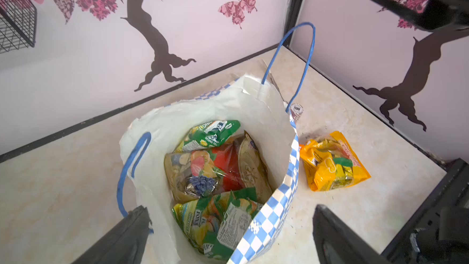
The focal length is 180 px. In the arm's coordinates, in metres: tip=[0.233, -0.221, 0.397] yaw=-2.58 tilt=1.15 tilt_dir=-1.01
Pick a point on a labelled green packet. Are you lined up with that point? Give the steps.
Labelled green packet: pixel (207, 135)
Where the gripper would land if lowered straight down: (227, 253)
Gap right in the picture ≈ -0.045 m
Gap up in the picture ≈ 0.201 m
Picture right, in the arm's axes = (cos(yaw), sin(yaw)) = (cos(-2.58), sin(-2.58)) = (-0.846, -0.533)
Picture up, in the arm's axes = (-sin(yaw), cos(yaw)) = (0.533, -0.846)
Move = gap right * picture right + gap up * picture up = -0.045 * (-0.846, -0.533) + 0.201 * (0.533, -0.846) = (0.145, -0.146) m
New position = tip + move = (0.233, -0.221) + (0.145, -0.146) = (0.378, -0.367) m
Length of the move = sqrt(0.145^2 + (-0.146)^2) = 0.206 m
Lined up (within 0.02 m)? 0.206 >= 0.02, so no
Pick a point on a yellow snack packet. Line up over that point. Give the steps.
Yellow snack packet: pixel (335, 168)
Where the gripper would land if lowered straight down: (227, 253)
Gap right in the picture ≈ 0.262 m
Gap up in the picture ≈ 0.160 m
Picture right, in the arm's axes = (cos(yaw), sin(yaw)) = (cos(-2.58), sin(-2.58)) = (-0.846, -0.533)
Picture up, in the arm's axes = (-sin(yaw), cos(yaw)) = (0.533, -0.846)
Move = gap right * picture right + gap up * picture up = 0.262 * (-0.846, -0.533) + 0.160 * (0.533, -0.846) = (-0.136, -0.275) m
New position = tip + move = (0.233, -0.221) + (-0.136, -0.275) = (0.097, -0.496) m
Length of the move = sqrt((-0.136)^2 + (-0.275)^2) = 0.307 m
Already lined up (within 0.02 m)? 0.307 >= 0.02, so no
